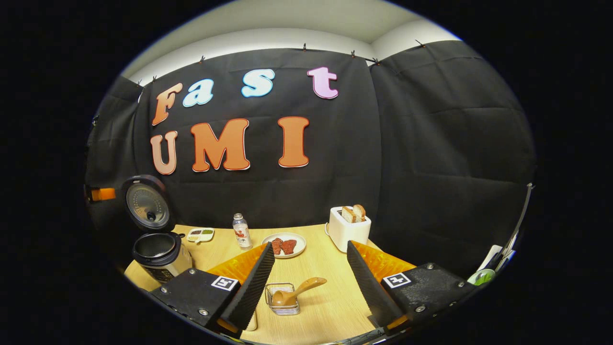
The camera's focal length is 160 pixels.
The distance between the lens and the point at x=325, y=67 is 0.748 m.
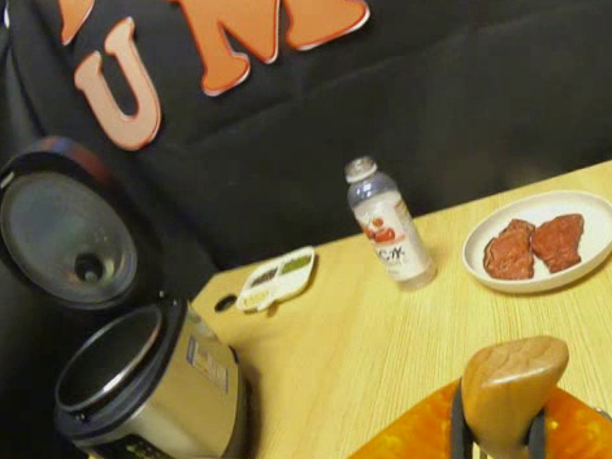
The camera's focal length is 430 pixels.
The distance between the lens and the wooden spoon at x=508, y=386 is 0.095 m.
